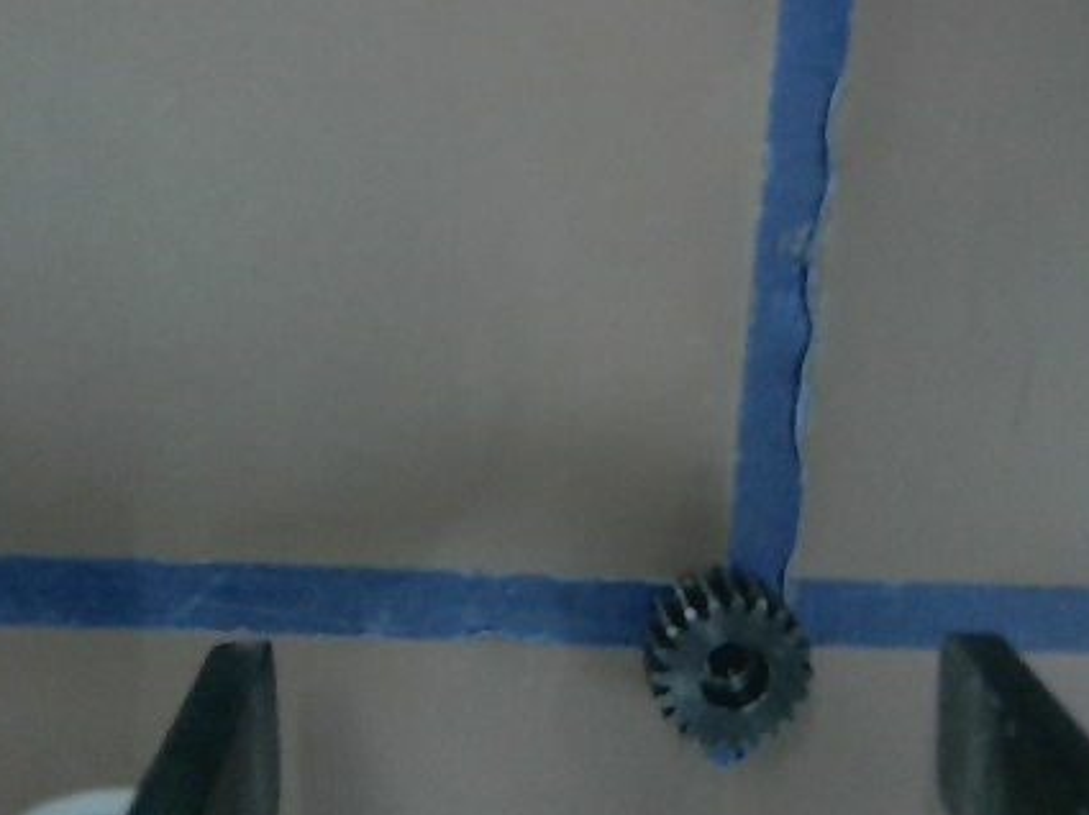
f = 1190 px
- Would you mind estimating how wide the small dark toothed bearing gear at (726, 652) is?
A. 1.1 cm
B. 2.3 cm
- B. 2.3 cm
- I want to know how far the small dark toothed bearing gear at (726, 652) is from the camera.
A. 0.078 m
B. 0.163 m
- B. 0.163 m
